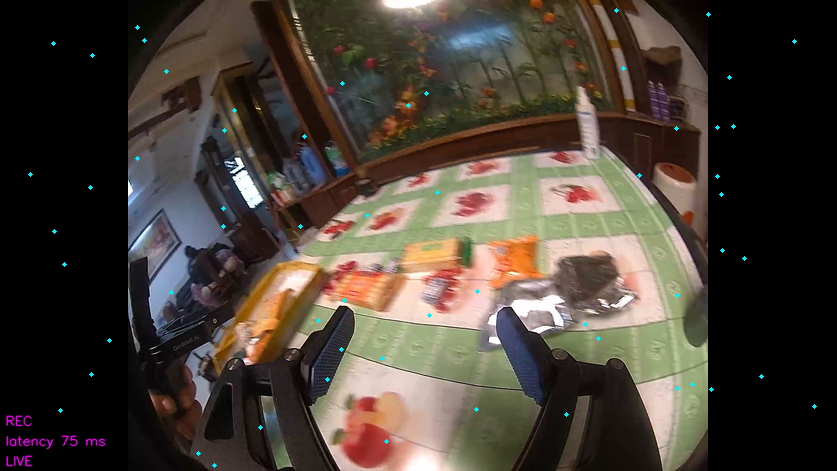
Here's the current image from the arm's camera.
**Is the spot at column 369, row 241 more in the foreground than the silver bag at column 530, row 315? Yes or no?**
No

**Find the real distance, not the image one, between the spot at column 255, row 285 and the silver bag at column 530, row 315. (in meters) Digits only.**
3.66

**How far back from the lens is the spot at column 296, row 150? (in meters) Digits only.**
1.68

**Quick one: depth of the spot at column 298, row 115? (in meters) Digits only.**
1.26

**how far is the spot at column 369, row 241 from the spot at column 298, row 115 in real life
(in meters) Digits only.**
1.53

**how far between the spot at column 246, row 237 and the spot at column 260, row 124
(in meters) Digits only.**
2.40

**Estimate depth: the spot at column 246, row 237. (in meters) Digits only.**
3.09

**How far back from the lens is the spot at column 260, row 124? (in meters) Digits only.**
1.56

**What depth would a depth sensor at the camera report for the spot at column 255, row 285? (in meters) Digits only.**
2.64

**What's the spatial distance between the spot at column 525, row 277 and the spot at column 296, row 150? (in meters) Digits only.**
2.17

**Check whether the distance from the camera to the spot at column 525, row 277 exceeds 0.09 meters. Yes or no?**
Yes

